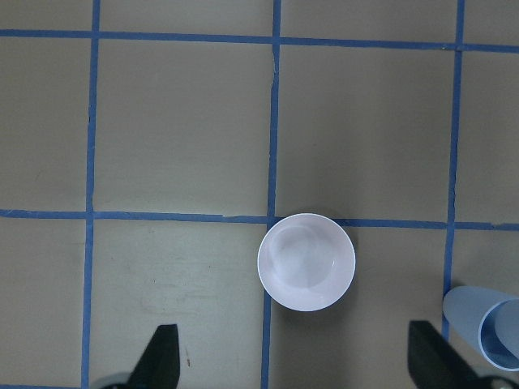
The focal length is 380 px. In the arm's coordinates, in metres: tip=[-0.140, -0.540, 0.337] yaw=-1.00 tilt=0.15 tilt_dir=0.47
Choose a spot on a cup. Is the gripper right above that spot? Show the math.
Cup: at (473, 308)
Where the gripper would land: (270, 248)
Gap right in the picture ~ 0.228 m
Gap up in the picture ~ -0.065 m
Picture right, in the arm's axes = (cos(yaw), sin(yaw)) = (cos(-1.00), sin(-1.00)) = (0.540, -0.841)
Picture up, in the arm's axes = (-sin(yaw), cos(yaw)) = (0.841, 0.540)
Move = gap right * picture right + gap up * picture up = 0.228 * (0.540, -0.841) + (-0.065) * (0.841, 0.540) = (0.068, -0.227) m
Target = tip + move = (-0.140, -0.540) + (0.068, -0.227) = (-0.072, -0.767) m
Distance to move = sqrt(0.068**2 + (-0.227)**2) = 0.237 m
Lined up (within 0.02 m)? 0.237 >= 0.02, so no
